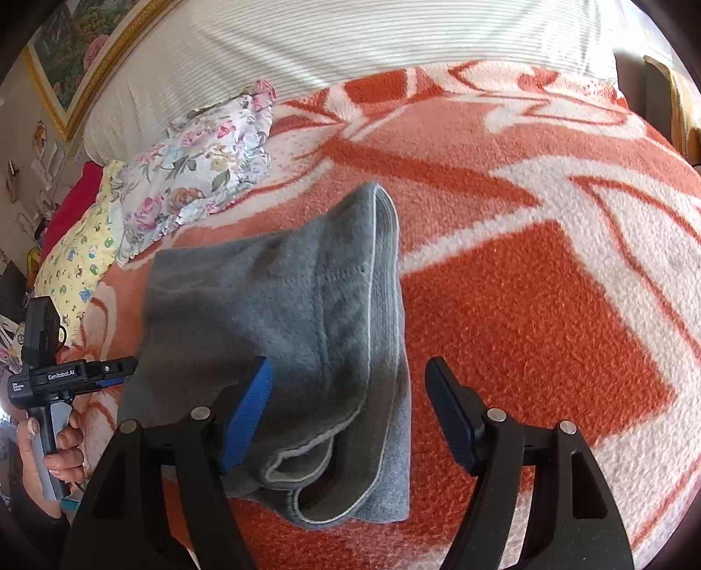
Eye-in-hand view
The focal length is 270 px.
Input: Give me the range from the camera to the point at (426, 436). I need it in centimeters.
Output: 12.6 centimeters
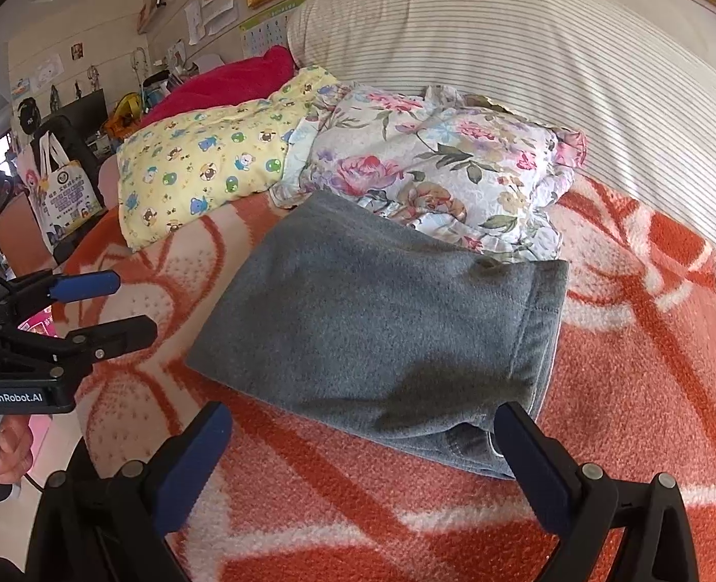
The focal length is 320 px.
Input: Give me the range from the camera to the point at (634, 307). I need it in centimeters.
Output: 26.8 centimeters
